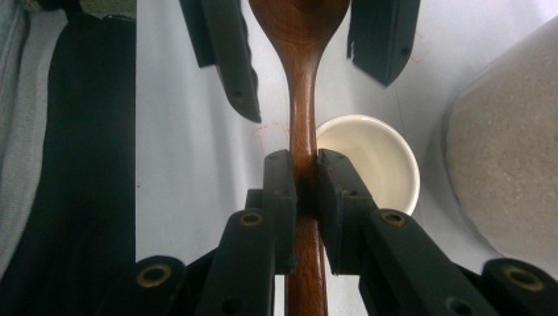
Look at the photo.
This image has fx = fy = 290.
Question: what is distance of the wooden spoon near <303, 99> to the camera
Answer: 9.4 cm

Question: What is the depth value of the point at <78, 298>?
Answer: 24.3 cm

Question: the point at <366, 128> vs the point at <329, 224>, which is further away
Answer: the point at <366, 128>

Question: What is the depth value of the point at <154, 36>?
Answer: 21.3 cm

